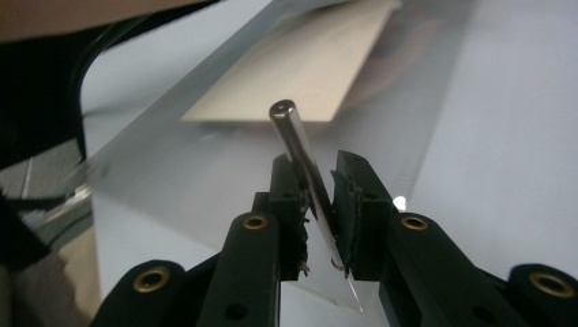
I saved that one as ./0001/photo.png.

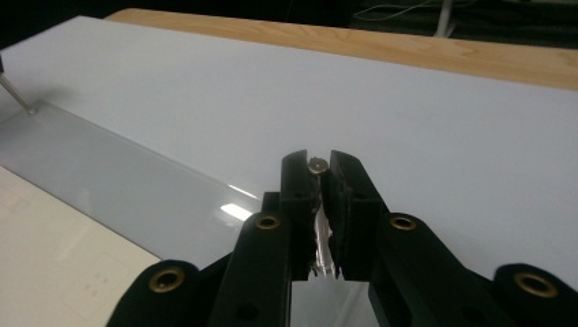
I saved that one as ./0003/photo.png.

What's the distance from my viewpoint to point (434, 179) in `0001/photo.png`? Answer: Maybe 6.9 inches.
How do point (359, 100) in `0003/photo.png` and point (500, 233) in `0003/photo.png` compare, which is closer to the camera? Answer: Point (500, 233) in `0003/photo.png` is closest.
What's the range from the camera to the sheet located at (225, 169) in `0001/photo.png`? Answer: It's about 8.7 inches away.
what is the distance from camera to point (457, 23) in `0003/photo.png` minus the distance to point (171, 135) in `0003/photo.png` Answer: Something like 50.4 inches.
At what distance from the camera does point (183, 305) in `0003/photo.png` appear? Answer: I'd say 2.0 inches.
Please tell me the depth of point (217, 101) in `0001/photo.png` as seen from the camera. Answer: Looks like 11.1 inches.
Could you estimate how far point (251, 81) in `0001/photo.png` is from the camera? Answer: I'd estimate 11.4 inches.
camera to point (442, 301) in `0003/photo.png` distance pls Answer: Looks like 2.0 inches.
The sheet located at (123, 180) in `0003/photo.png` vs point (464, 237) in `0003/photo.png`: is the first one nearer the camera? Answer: no
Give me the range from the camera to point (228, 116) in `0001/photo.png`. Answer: About 10.2 inches.
